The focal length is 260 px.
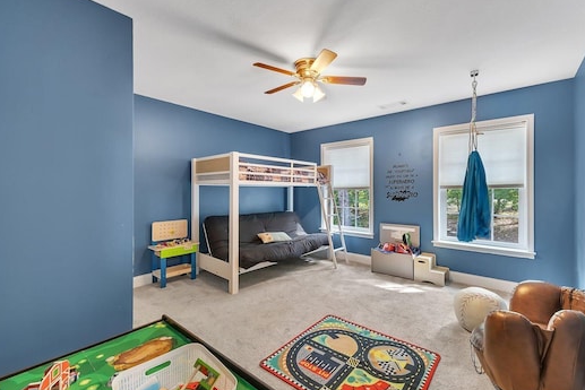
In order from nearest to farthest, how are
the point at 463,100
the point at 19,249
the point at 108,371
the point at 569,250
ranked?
the point at 108,371
the point at 19,249
the point at 569,250
the point at 463,100

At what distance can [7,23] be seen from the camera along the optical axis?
1.66 metres

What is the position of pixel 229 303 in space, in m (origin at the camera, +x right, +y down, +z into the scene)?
(-0.67, 1.20, 3.00)

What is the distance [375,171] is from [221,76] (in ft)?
9.08

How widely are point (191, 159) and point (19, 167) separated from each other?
2.50 metres

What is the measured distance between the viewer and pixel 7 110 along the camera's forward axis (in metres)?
1.66

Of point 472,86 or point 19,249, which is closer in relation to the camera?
point 19,249

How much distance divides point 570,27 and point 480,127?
5.02 feet

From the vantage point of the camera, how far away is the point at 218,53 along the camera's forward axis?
2.47 metres

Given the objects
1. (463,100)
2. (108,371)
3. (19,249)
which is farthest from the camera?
(463,100)

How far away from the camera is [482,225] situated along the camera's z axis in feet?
9.69

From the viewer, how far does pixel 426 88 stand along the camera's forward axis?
3079 millimetres

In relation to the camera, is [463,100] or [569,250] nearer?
[569,250]

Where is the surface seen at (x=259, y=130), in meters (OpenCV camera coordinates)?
(-0.59, -1.25, 5.15)

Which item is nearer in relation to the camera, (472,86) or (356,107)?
(472,86)

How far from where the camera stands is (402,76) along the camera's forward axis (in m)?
2.77

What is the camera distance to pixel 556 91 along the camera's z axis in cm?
275

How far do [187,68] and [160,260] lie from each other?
2520 millimetres

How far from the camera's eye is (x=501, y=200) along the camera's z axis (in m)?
3.20

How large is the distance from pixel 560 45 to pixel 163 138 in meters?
4.53

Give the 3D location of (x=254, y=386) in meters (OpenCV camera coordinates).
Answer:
(-0.11, 0.61, 0.86)

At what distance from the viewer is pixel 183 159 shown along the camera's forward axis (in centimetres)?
412

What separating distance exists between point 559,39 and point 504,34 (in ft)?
1.64
